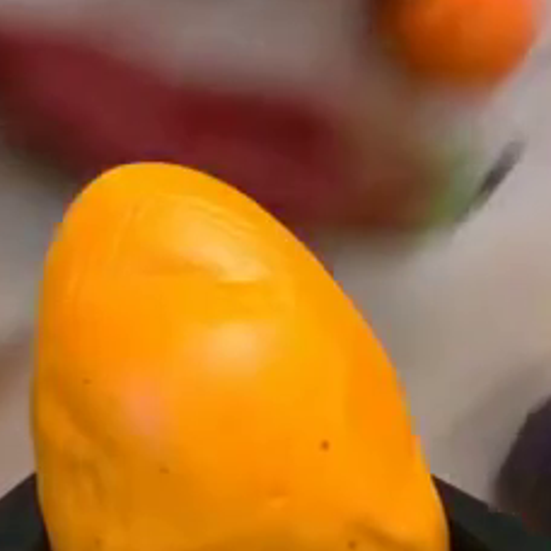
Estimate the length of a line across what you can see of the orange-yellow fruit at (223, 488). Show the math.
Real size ~ 4.3 cm
Endpoints: (40, 504), (428, 472)
Apparent size = sqrt((428 - 40)**2 + (504 - 472)**2) = 389 px
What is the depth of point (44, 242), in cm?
17.7
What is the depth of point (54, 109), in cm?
15.2
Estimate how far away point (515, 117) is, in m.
0.24
